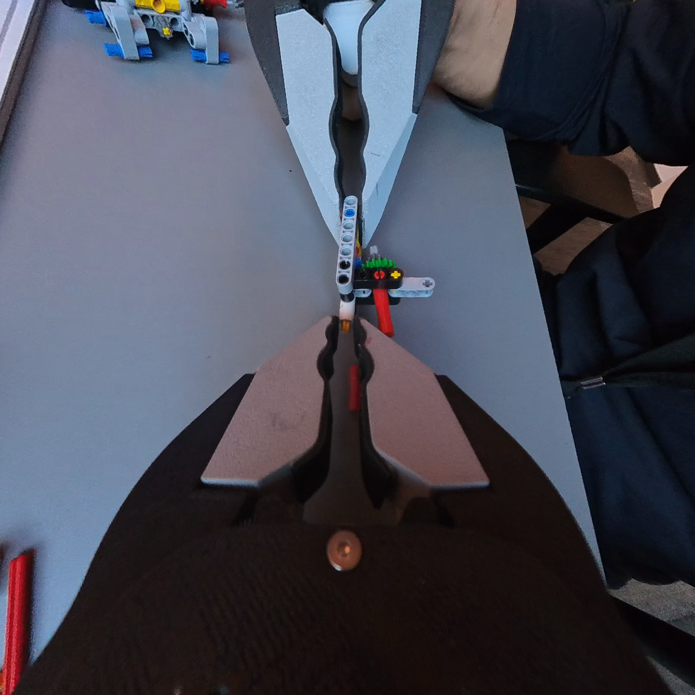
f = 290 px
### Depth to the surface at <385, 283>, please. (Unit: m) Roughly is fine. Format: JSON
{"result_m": 0.14}

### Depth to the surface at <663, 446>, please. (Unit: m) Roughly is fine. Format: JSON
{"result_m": 0.21}

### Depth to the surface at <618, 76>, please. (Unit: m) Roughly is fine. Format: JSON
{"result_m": 0.26}

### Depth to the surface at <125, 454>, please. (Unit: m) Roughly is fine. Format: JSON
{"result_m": 0.12}

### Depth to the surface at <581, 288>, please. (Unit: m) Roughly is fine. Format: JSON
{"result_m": 0.28}

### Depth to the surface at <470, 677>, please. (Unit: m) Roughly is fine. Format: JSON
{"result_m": 0.04}

